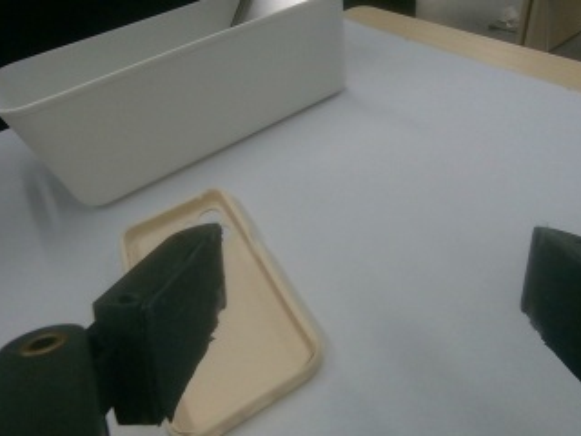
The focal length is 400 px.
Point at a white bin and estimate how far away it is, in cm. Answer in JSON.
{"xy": [124, 104], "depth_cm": 27.6}
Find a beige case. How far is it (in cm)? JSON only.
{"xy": [264, 355], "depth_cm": 21.0}
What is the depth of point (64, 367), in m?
0.056
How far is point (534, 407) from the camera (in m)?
0.176
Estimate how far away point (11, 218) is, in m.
0.320
